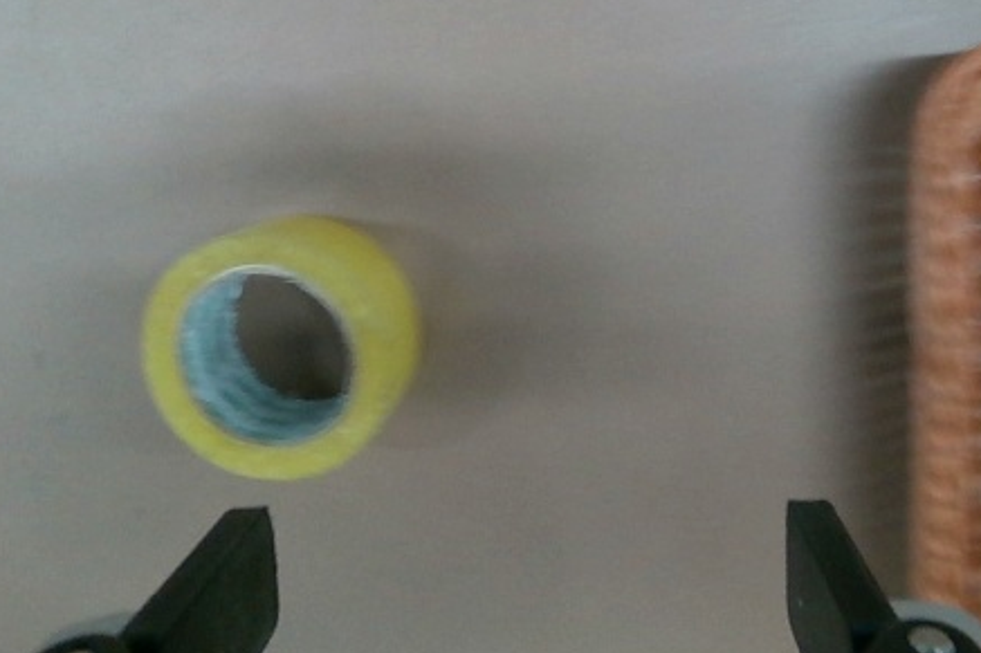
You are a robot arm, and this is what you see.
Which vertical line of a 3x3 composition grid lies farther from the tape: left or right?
right
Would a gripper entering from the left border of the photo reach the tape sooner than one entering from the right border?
yes
